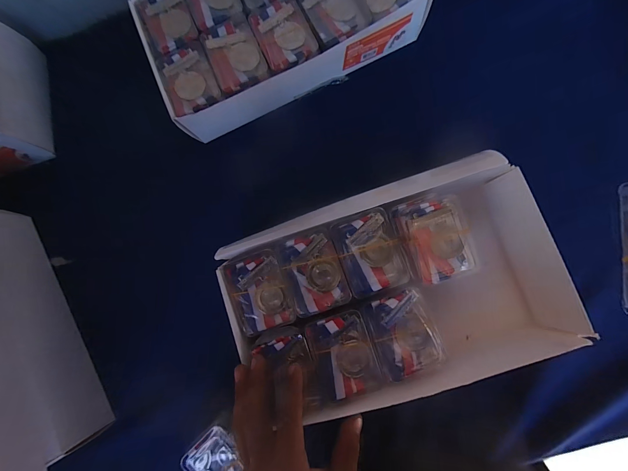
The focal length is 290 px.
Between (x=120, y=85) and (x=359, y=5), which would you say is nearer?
(x=359, y=5)

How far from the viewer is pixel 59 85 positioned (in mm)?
405

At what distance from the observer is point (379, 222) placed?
0.928 ft

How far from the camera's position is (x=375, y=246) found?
0.28 metres

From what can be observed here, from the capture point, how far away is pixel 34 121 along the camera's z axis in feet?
1.20

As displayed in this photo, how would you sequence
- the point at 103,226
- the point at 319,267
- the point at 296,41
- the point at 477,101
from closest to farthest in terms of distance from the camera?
the point at 319,267, the point at 296,41, the point at 477,101, the point at 103,226

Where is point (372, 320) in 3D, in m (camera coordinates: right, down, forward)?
(0.056, 0.081, 0.275)

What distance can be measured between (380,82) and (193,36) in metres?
0.24

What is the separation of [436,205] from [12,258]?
0.49m

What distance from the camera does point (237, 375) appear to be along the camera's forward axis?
26.4cm

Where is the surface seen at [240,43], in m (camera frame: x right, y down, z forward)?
(-0.082, -0.215, 0.321)

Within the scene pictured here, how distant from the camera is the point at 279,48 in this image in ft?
1.03

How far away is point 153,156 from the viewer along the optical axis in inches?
21.58

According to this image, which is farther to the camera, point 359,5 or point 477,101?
point 477,101

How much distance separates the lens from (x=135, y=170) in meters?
0.52

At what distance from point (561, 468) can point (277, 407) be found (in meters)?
1.76

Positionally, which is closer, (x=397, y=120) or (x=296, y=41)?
(x=296, y=41)

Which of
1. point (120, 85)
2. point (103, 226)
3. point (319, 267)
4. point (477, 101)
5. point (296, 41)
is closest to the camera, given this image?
point (319, 267)

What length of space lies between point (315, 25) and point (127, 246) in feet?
1.40

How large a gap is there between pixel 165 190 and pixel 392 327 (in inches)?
19.52

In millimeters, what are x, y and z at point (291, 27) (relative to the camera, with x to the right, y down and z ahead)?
(-24, -229, 316)

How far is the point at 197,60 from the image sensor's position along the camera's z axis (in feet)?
1.06

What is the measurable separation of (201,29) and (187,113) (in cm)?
9.9
